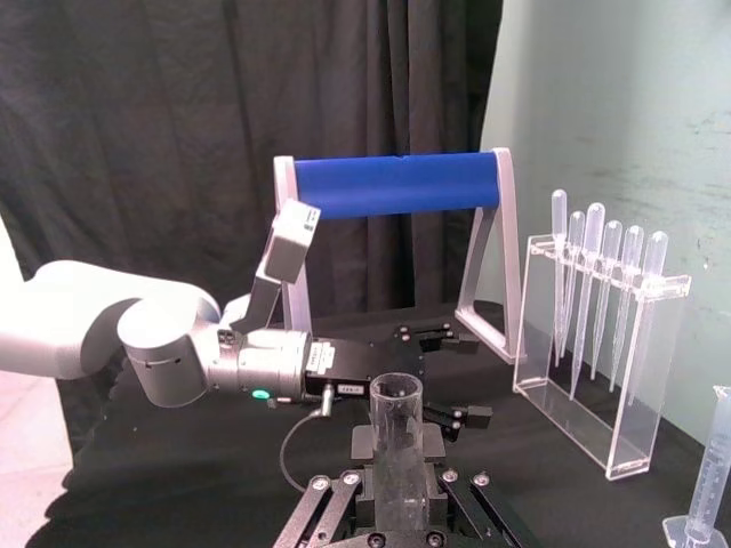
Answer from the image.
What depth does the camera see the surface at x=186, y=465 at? 0.442 m
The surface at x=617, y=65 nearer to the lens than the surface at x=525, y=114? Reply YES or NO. YES
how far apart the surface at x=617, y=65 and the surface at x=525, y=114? 0.318 m
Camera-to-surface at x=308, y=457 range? 0.448 m
